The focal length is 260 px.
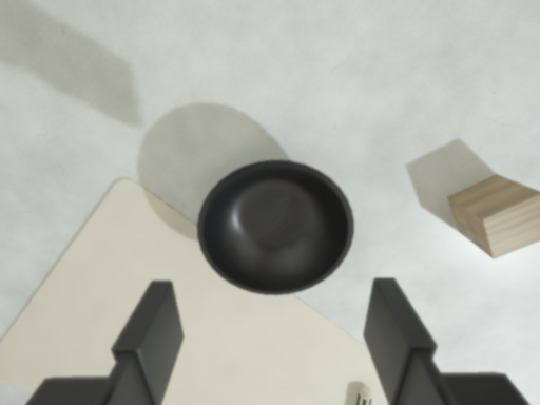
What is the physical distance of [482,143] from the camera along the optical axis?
0.147 meters

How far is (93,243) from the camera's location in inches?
6.65

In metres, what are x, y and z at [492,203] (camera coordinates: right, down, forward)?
(0.117, 0.000, 0.139)

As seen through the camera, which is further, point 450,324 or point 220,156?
point 450,324

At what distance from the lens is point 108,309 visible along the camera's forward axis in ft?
0.633

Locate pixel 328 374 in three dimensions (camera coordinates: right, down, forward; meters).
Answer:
(0.051, 0.149, 0.228)

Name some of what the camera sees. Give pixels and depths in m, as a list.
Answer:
- cube [498,215]: 0.133 m
- bowl [275,227]: 0.161 m

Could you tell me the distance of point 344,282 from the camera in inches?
7.36

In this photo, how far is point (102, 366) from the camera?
219mm

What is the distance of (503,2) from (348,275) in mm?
165

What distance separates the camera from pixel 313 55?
0.419 ft

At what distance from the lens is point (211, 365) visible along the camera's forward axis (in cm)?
22.0

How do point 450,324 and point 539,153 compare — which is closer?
point 539,153

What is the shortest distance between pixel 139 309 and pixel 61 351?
0.695 ft

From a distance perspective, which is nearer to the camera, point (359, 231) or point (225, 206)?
point (225, 206)

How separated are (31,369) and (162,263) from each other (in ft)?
0.549

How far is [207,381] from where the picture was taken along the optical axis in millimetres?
229
